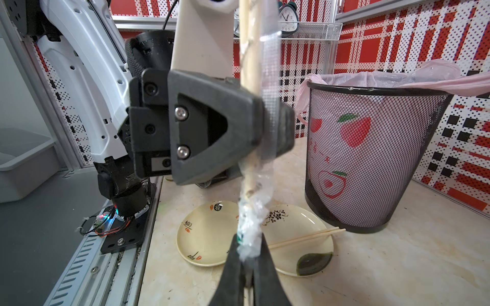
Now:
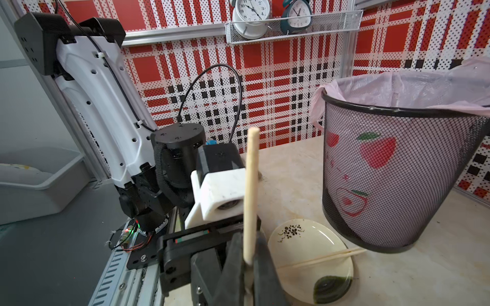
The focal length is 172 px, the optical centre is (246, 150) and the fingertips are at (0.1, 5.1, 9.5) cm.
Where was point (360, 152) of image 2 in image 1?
[341, 132]
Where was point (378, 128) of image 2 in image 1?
[355, 109]
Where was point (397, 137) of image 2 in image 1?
[372, 117]
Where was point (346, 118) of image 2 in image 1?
[329, 102]
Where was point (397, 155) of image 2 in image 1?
[372, 133]
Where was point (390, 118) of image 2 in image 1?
[366, 97]
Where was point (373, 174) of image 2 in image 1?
[352, 153]
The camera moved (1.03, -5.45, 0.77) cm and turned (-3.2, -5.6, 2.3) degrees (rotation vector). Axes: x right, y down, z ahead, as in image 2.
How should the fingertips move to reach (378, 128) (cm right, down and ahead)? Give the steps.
Match in image 1: (355, 109)
Lens distortion: small
Without the rotation = (355, 109) rotated by (3.2, 5.6, -2.3) degrees = (380, 90)
Shift in y = 90 - 128 = -38 px
Pixels from centre = 90 - 150 = -60 px
Depth = (focal length * move down - pixels from centre * move ahead) / shift = (172 * (-5.45) - (-60) * 0.77) / (-38) = (-937.4 - (-46.2)) / (-38) = -891.2 / (-38) = 23.5 cm
Right of the camera ~ 18.1 cm
Down from the camera ~ -2.8 cm
From the fingertips = (right, down, depth) - fingertips = (18.1, -2.8, 23.5) - (0.1, 5.1, 9.5) = (18.0, -7.9, 14.0) cm
Between the fingers? no
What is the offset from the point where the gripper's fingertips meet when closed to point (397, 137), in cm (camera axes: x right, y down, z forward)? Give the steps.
Match in image 1: (372, 117)
Lens distortion: small
Without the rotation = (372, 117) rotated by (3.2, 5.6, -2.3) degrees = (400, 98)
Shift in y = 98 - 137 = -39 px
Pixels from centre = 98 - 150 = -52 px
Depth = (focal length * move down - pixels from centre * move ahead) / shift = (172 * (-5.45) - (-52) * 0.77) / (-39) = (-937.4 - (-40.04)) / (-39) = -897.36 / (-39) = 23.0 cm
Right of the camera ~ 20.3 cm
Down from the camera ~ -1.6 cm
From the fingertips = (right, down, depth) - fingertips = (20.3, -1.6, 23.0) - (0.1, 5.1, 9.5) = (20.2, -6.7, 13.5) cm
Between the fingers? no
